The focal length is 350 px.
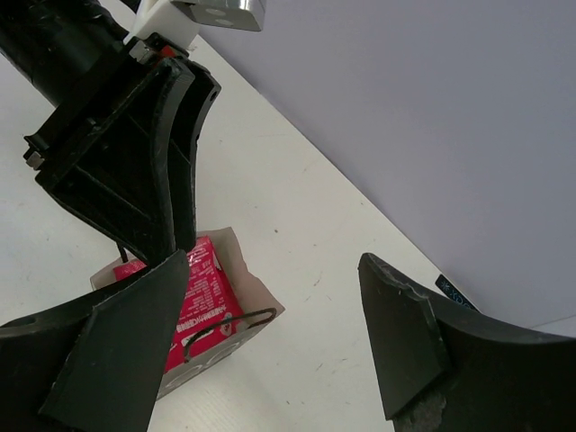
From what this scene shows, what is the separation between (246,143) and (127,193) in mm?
512

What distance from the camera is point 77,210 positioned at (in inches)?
7.58

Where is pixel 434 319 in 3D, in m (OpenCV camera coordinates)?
(0.033, 0.022, 0.080)

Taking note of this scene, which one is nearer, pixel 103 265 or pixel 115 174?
pixel 115 174

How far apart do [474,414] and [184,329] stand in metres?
0.302

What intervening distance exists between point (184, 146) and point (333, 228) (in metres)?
0.462

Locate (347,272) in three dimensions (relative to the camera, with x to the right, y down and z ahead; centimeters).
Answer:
(10.6, 9.0, 62.7)

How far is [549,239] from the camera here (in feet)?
1.798

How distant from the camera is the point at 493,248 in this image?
0.617 m

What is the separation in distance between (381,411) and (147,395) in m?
0.509

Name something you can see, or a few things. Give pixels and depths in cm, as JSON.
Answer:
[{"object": "bag", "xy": [256, 293], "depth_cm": 33.5}]

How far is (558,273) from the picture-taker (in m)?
0.564

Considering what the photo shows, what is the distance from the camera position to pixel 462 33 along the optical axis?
0.484 meters

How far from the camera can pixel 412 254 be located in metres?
0.702

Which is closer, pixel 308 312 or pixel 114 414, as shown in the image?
pixel 114 414

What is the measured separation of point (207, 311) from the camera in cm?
33.9

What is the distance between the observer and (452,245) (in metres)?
0.668

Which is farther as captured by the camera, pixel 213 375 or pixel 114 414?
pixel 213 375
